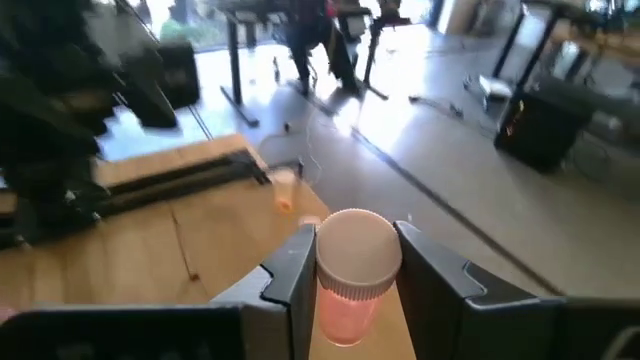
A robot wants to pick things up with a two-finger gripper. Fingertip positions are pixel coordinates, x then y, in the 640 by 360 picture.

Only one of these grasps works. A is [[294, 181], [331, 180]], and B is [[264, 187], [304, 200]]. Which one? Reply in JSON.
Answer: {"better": "B", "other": "misses"}

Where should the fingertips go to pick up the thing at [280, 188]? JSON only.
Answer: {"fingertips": [[261, 188], [308, 198]]}

